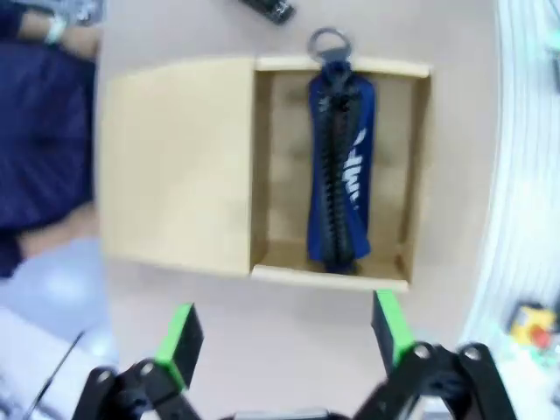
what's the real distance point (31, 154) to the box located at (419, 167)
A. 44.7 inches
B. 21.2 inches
B. 21.2 inches
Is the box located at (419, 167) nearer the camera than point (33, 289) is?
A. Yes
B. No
A. Yes
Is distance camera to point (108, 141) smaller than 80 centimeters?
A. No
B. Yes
B. Yes
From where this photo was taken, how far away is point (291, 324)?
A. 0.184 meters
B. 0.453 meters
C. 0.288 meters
B. 0.453 meters
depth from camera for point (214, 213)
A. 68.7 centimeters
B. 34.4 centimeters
B. 34.4 centimeters
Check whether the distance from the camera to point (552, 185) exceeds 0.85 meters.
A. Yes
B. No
B. No
